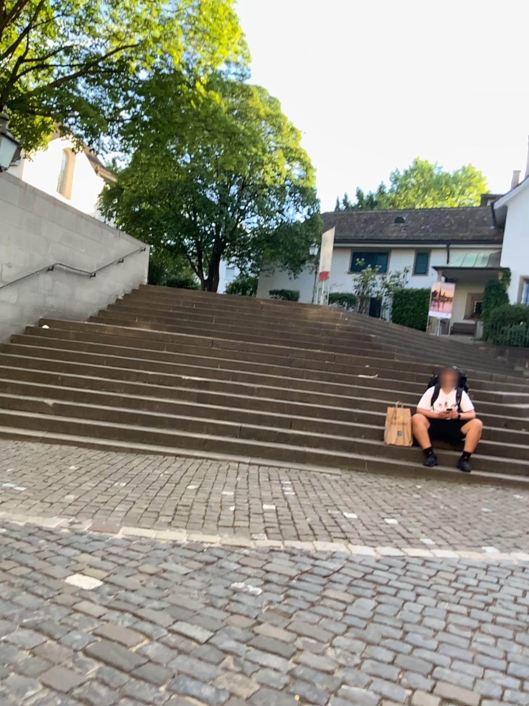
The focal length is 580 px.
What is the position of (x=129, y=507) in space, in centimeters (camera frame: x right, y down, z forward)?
(-99, 119, 429)

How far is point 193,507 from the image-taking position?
4.45 m

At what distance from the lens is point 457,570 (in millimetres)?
3648

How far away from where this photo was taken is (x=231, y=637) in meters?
2.52

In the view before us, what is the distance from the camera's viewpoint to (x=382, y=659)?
2.46m

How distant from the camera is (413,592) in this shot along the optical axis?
127 inches

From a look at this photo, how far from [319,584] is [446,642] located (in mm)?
771

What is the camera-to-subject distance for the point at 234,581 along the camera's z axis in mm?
3168

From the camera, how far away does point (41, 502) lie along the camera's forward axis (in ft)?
13.8

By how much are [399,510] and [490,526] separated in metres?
0.71

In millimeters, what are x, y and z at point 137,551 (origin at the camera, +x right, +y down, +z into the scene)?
(-750, 1230, 3473)

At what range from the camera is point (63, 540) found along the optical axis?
3510mm

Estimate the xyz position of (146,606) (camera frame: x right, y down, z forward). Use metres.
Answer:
(-0.56, 1.24, 2.75)

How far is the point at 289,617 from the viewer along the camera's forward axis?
2.77 m
